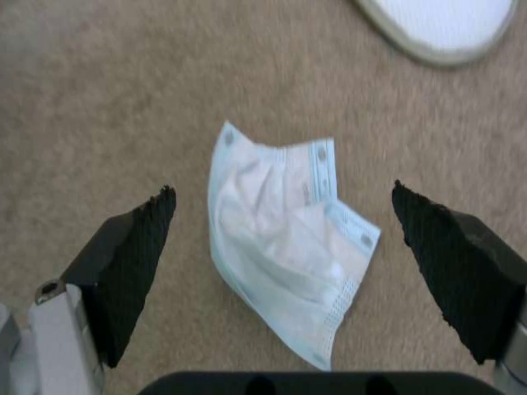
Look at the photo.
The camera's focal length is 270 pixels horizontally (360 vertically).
Width-wise, the crumpled face mask at pixel (285, 258) comes in at 11.1 cm.
The distance between the lens and the crumpled face mask at pixel (285, 258) is 17.9 cm.
